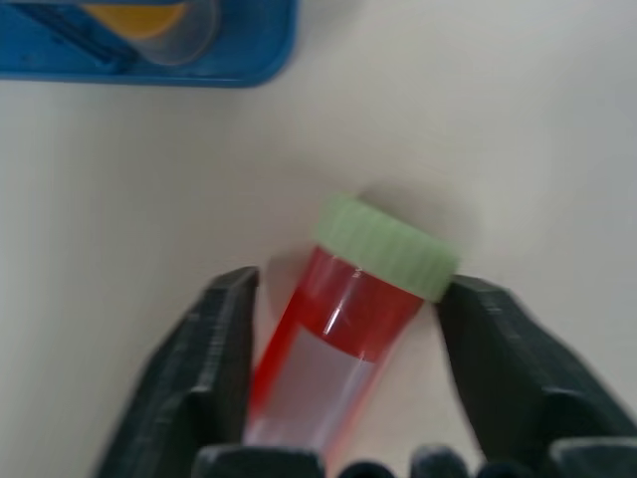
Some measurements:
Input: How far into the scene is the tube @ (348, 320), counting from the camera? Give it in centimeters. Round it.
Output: 9 cm
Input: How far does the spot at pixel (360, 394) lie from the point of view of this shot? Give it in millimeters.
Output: 98 mm
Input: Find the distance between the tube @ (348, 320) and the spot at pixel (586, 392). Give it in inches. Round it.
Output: 2 in
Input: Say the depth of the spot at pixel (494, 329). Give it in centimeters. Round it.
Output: 7 cm
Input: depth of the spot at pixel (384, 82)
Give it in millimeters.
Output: 121 mm
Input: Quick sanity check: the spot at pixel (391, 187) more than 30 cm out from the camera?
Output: No
